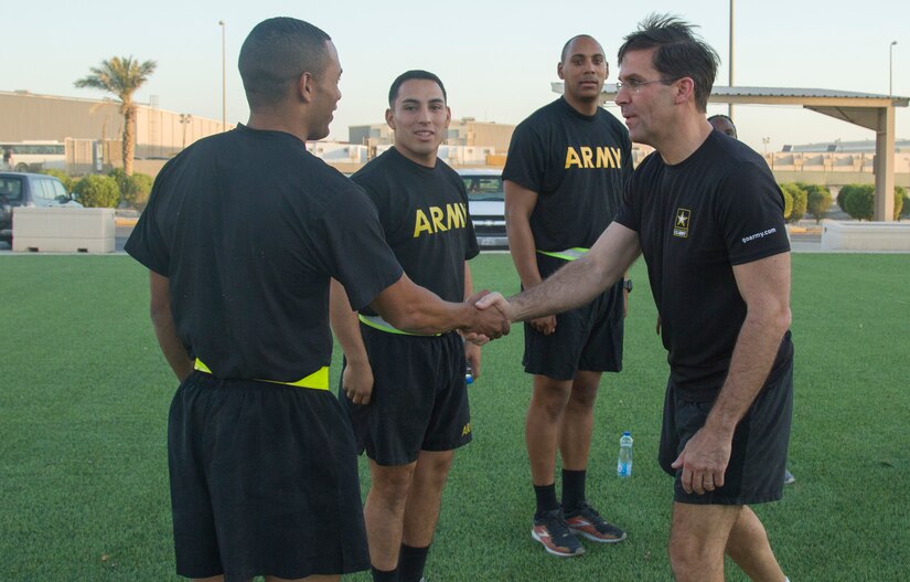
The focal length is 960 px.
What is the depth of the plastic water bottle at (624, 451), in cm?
550.0
